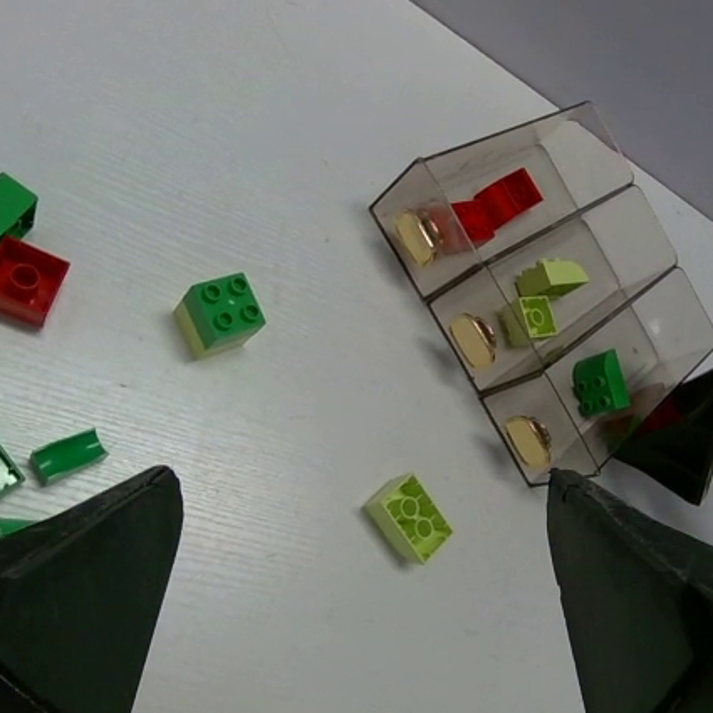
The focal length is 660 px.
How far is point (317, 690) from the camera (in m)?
0.37
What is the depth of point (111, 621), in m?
0.11
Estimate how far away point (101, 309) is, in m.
0.35
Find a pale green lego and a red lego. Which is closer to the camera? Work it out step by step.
Pale green lego: at (403, 510), depth ≈ 41.0 cm
Red lego: at (22, 277), depth ≈ 32.2 cm
Comparison: 32.2 < 41.0
Answer: red lego
